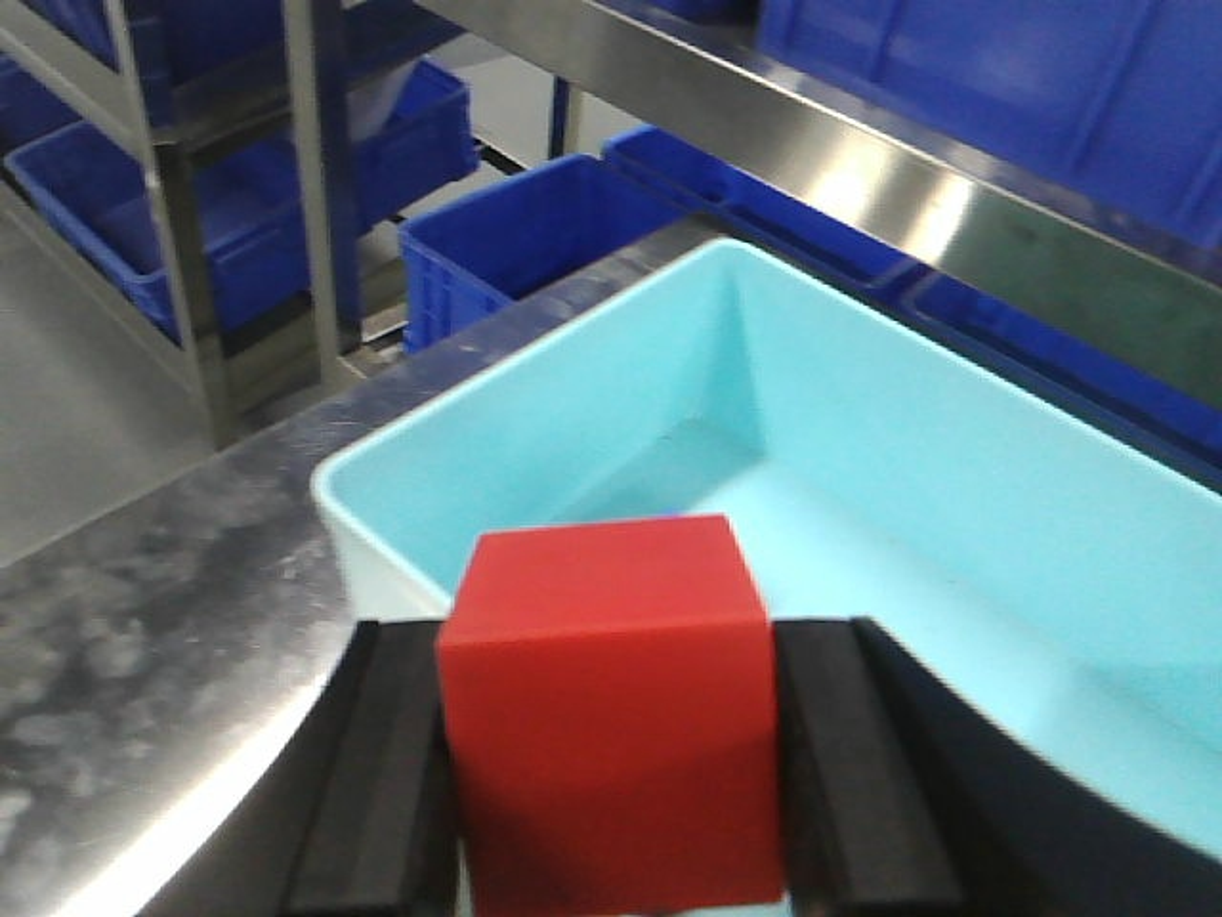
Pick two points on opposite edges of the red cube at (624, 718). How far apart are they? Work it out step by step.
True span ≈ 3.3 cm
Edge pixels: (448, 731), (776, 707)
Span in pixels = sqrt((776 - 448)^2 + (731 - 707)^2) = 329 px
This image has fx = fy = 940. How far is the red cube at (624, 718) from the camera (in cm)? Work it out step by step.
Distance = focal length * true span / span in pixels = 940 * 3.3 / 329 = 9.4 cm
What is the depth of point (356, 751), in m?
0.087
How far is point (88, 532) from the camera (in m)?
0.382
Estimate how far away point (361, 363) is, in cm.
103.8
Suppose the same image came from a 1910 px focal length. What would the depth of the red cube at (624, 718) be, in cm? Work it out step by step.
Distance = focal length * true span / span in pixels = 1910 * 3.3 / 329 = 19.2 cm
